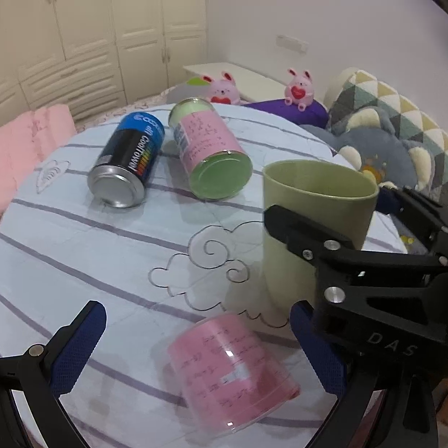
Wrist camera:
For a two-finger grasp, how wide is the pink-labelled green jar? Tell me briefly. 0.060 m, roughly.
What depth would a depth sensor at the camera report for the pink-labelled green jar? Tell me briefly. That's 0.190 m.
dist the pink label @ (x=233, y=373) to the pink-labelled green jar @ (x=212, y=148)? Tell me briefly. Roughly 0.176 m.
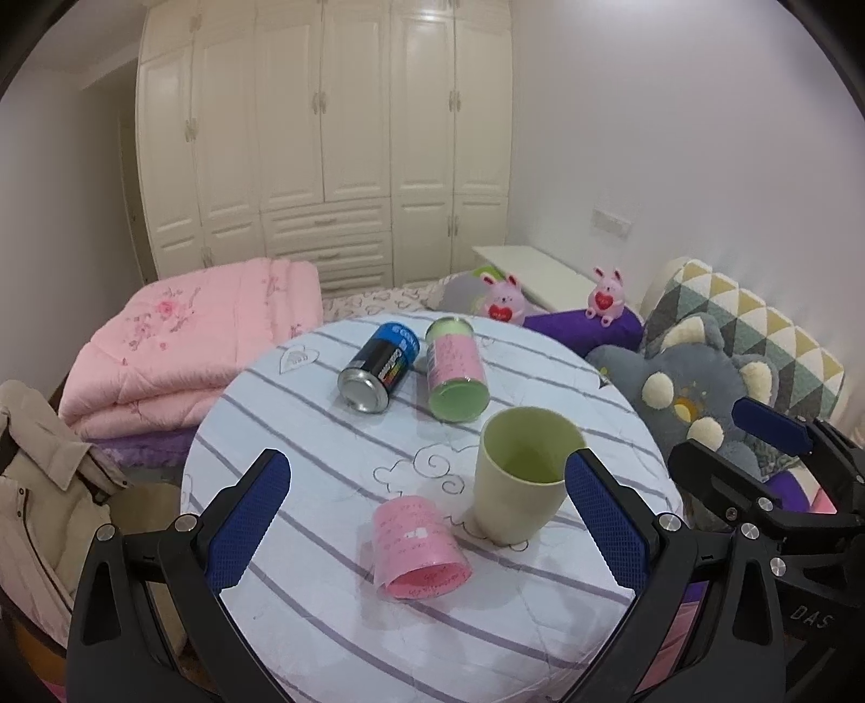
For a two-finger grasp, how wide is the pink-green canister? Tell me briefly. 0.063 m, roughly.
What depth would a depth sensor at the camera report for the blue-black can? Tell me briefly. That's 0.361 m.
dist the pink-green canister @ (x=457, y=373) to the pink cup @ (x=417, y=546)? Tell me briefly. Roughly 0.187 m.
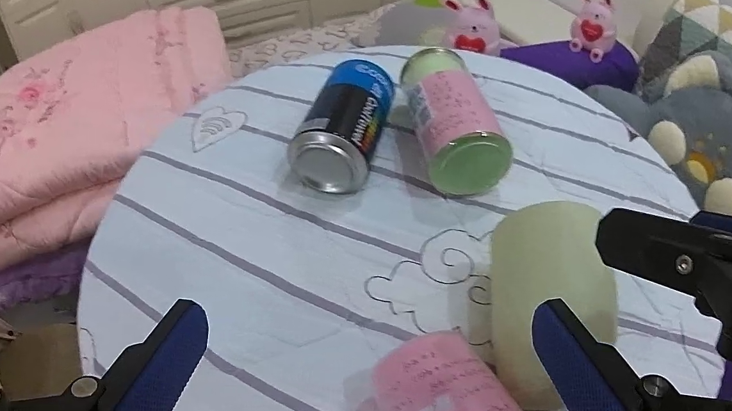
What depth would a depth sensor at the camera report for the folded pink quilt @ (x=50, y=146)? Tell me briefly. That's 0.618 m.
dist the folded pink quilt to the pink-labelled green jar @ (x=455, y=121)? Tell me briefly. Roughly 0.796 m.
